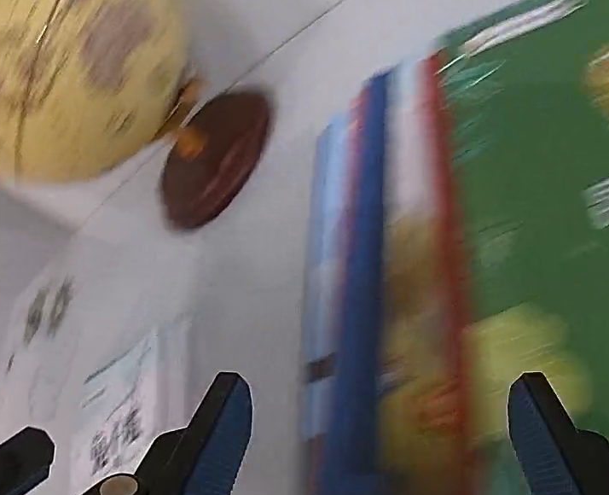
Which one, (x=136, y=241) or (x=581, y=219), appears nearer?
(x=581, y=219)

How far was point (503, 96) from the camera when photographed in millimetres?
195

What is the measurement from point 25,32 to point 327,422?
26.8 cm

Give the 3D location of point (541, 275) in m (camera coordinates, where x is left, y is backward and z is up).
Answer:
(-0.074, -0.154, -0.009)

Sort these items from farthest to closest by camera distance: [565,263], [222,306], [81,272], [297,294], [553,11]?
[81,272], [222,306], [297,294], [553,11], [565,263]

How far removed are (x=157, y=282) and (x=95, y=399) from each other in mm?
121

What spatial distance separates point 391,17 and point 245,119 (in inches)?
5.51

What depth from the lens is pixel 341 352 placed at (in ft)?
0.72

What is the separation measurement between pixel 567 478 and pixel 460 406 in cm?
9.1

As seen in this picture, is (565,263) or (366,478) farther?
(366,478)

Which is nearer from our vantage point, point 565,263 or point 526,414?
point 526,414

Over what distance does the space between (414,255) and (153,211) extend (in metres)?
0.36

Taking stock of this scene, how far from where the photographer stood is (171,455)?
0.288 ft

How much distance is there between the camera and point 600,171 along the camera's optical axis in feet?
0.51

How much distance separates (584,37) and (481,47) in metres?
0.05

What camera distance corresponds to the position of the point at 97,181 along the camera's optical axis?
0.60 metres

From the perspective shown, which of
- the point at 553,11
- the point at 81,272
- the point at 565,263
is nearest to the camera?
the point at 565,263

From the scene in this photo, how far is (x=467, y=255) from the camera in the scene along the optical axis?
17.9 centimetres

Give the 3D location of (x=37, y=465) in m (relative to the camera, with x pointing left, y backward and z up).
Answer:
(0.112, -0.181, -0.087)

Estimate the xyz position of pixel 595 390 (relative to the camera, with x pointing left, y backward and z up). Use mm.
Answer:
(-81, -127, -41)

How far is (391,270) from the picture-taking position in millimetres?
216

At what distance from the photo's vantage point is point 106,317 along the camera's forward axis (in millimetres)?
488

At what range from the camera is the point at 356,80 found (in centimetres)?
35.4
